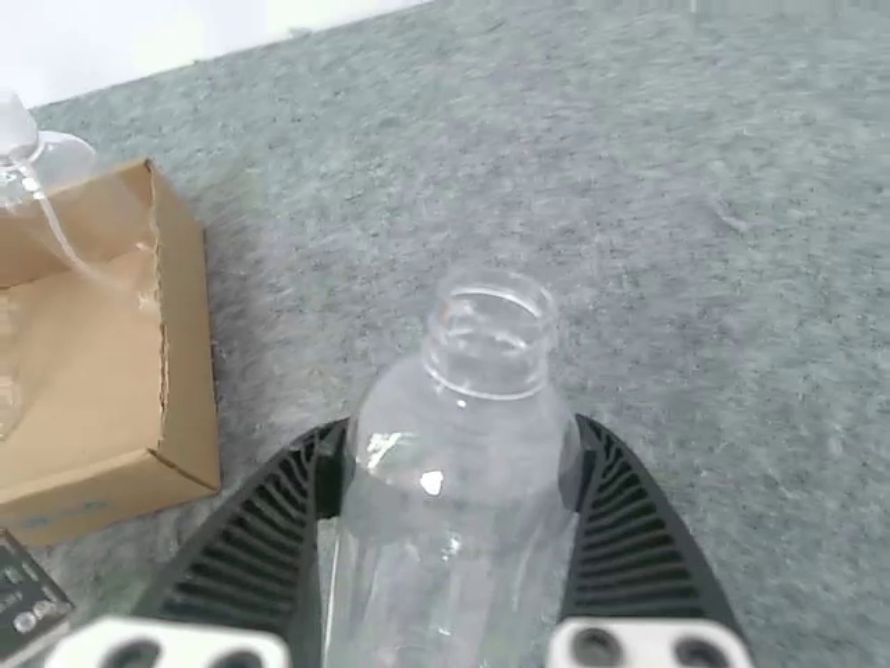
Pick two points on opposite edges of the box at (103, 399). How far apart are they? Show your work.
Physical size ≈ 14.6 cm
Edges: (90, 182), (111, 522)
Apparent size = √((111 - 90)² + (522 - 182)²) = 341 px
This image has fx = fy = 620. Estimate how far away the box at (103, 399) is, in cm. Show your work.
Depth = focal length · physical size / apparent size = 620 · 14.6 / 341 = 26.5 cm
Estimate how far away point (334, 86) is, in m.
0.410
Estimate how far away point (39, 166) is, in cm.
23.8
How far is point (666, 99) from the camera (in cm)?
35.9
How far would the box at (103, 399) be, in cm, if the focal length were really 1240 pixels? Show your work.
Depth = focal length · physical size / apparent size = 1240 · 14.6 / 341 = 53.1 cm
